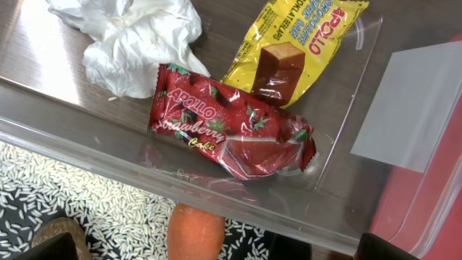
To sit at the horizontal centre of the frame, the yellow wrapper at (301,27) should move left.
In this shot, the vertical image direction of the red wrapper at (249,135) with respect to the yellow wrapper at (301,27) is down.
